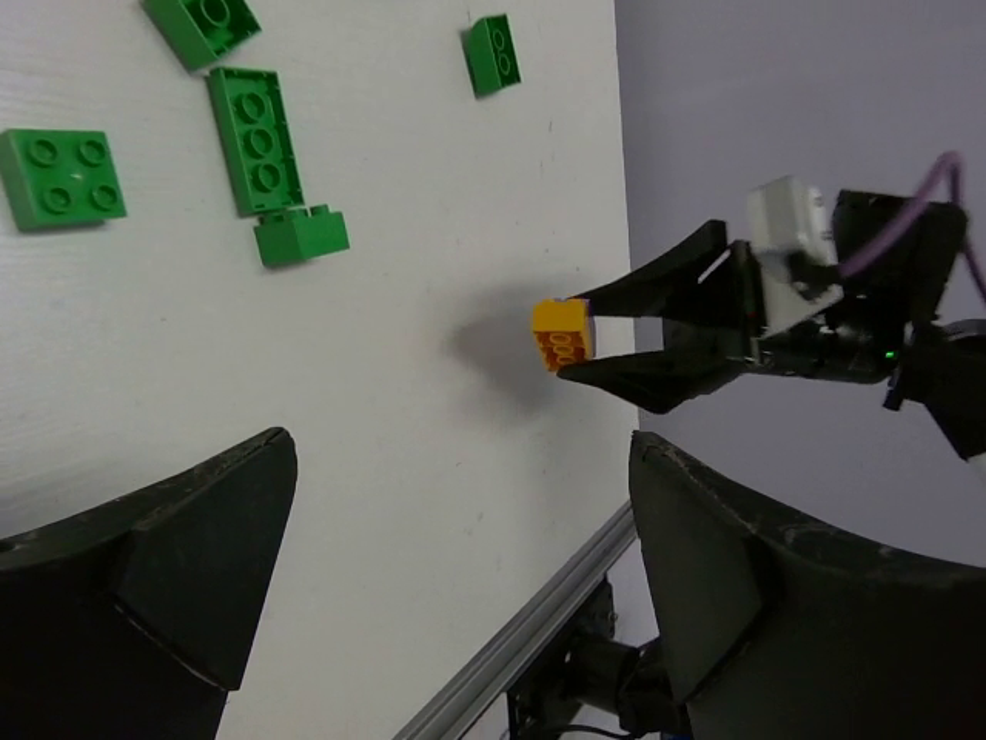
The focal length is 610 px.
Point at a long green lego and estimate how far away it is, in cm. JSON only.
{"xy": [299, 235], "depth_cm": 28.3}
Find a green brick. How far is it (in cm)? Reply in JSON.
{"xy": [59, 176], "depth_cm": 21.3}
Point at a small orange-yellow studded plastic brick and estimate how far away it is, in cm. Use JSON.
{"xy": [563, 322], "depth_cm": 36.1}
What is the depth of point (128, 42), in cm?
24.6
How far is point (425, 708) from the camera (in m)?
0.43
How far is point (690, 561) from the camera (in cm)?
10.4
